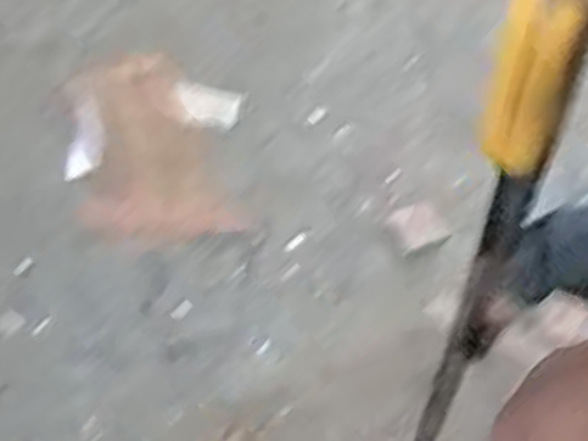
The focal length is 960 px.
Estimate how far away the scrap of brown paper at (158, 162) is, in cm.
119.6
